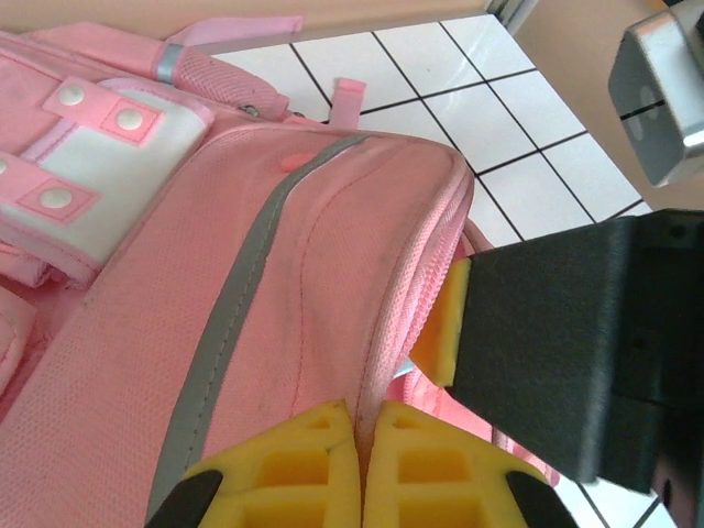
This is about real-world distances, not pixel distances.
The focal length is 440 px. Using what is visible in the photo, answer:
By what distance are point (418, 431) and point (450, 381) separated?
0.04 meters

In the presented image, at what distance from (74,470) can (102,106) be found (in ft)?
0.58

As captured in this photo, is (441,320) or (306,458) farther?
(441,320)

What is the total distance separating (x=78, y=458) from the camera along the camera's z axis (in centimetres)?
14.7

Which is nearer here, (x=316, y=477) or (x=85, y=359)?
(x=316, y=477)

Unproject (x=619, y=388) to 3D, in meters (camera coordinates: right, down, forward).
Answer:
(0.055, 0.025, 0.088)

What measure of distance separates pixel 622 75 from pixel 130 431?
7.84 inches

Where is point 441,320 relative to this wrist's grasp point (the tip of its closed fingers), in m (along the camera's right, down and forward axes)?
(0.024, -0.019, 0.026)

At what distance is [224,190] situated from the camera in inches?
8.18

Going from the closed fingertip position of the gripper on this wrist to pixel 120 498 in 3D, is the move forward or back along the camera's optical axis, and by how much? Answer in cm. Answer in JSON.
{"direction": "forward", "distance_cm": 5.0}

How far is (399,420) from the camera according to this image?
0.267 ft

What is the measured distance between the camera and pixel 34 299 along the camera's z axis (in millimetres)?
182

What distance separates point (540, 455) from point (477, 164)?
0.37m

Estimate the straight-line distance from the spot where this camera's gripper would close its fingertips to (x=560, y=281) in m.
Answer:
0.06

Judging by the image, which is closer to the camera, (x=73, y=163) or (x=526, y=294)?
(x=526, y=294)

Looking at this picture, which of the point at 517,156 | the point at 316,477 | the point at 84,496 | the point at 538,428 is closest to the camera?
the point at 316,477

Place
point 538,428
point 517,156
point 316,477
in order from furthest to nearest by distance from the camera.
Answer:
point 517,156, point 538,428, point 316,477

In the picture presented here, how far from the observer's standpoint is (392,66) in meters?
0.45

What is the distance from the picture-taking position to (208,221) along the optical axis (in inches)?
7.76

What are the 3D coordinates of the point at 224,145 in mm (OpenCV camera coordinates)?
(-64, -62, 224)

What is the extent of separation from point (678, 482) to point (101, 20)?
1.413 feet

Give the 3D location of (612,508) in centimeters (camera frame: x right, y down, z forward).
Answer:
(19.2, 17.7, 31.5)

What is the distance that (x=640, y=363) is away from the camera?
0.285 ft

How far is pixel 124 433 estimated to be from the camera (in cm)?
15.2

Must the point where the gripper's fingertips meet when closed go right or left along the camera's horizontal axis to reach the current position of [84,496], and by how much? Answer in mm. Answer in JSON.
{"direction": "left", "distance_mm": 90}

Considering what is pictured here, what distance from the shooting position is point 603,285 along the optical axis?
0.09 meters
